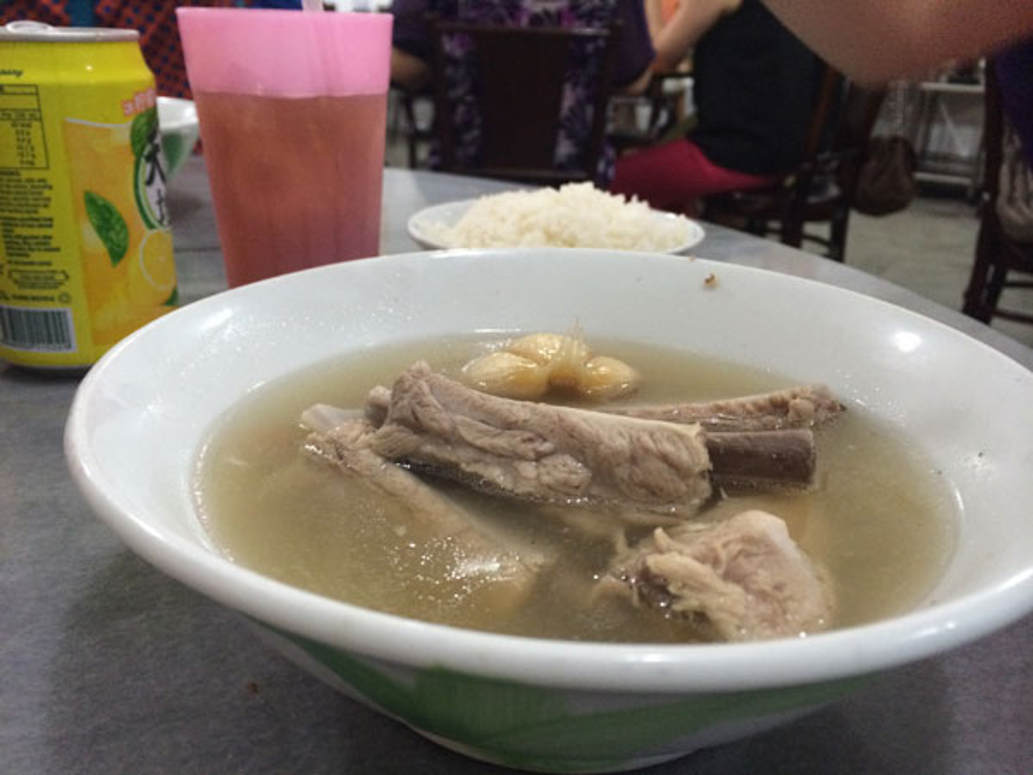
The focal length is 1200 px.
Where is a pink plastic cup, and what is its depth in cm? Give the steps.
Pixel: (290, 133)
Opposite edges: (276, 12), (307, 267)
Span in the image = √((307 − 276)² + (267 − 12)²) = 257 px
Real span ≈ 11.6 cm
Depth = focal length × real span / span in the image = 1200 × 11.6 / 257 = 54.2 cm
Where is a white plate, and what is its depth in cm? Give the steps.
Pixel: (462, 207)
Opposite edges: (407, 224), (703, 235)
Span in the image = √((703 − 407)² + (235 − 224)²) = 296 px
Real span ≈ 16.2 cm
Depth = focal length × real span / span in the image = 1200 × 16.2 / 296 = 65.7 cm
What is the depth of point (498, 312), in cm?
51.0
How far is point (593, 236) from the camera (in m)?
0.633
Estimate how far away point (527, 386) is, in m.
0.471
